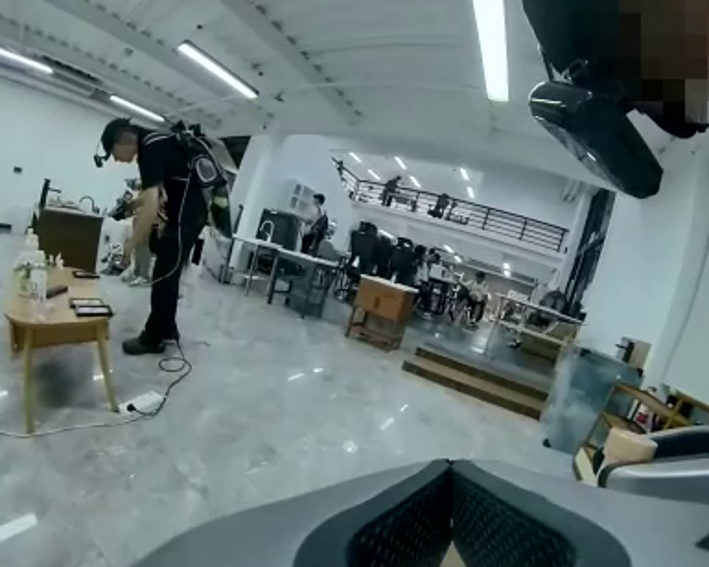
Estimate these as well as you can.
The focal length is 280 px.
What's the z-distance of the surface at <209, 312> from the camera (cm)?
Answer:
Along the camera's viewing axis, the surface at <209, 312> is 287.7 cm out.
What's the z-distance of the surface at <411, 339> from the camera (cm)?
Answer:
Along the camera's viewing axis, the surface at <411, 339> is 320.3 cm out.
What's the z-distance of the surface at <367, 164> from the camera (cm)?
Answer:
Along the camera's viewing axis, the surface at <367, 164> is 508.3 cm out.
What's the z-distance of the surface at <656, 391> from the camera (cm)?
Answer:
Along the camera's viewing axis, the surface at <656, 391> is 104.9 cm out.
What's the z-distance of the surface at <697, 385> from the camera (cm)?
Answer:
Along the camera's viewing axis, the surface at <697, 385> is 72.3 cm out.
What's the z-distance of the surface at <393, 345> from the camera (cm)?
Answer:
Along the camera's viewing axis, the surface at <393, 345> is 312.8 cm out.
